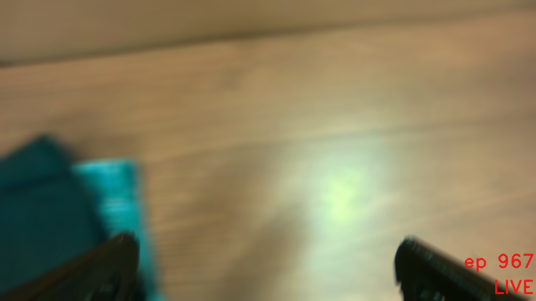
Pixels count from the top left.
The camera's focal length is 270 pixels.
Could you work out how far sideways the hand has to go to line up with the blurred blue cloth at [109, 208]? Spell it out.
left nineteen centimetres

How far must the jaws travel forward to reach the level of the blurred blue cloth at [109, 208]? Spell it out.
nineteen centimetres

